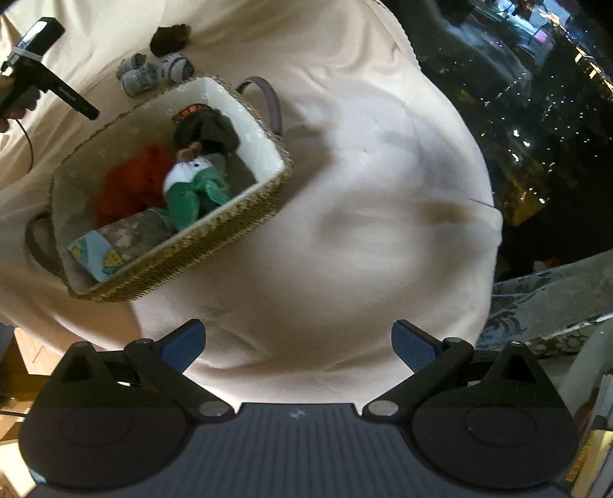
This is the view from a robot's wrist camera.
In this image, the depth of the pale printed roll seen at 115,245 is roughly 21.8 centimetres.
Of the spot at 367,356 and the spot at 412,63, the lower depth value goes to the spot at 367,356.
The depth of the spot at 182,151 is 24.1 centimetres.
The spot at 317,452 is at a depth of 4.5 centimetres.
